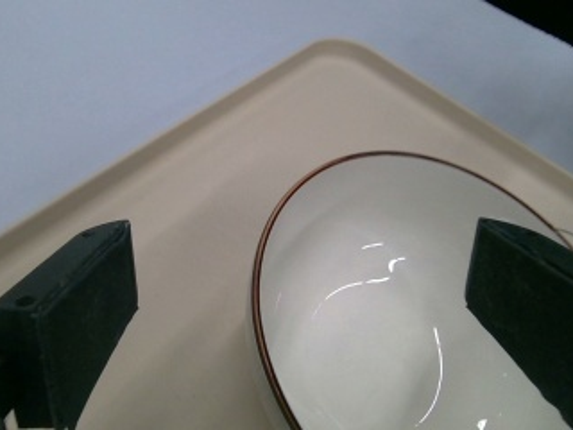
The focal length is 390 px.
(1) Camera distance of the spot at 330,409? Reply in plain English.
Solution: 15.0 centimeters.
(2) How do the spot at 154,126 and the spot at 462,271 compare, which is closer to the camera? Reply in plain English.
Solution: Pretty sure it's the spot at 462,271.
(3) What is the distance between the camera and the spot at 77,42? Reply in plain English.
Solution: Estimated at 22.8 centimeters.
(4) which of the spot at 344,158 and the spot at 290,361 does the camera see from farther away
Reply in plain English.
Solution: I'd go with the spot at 290,361.
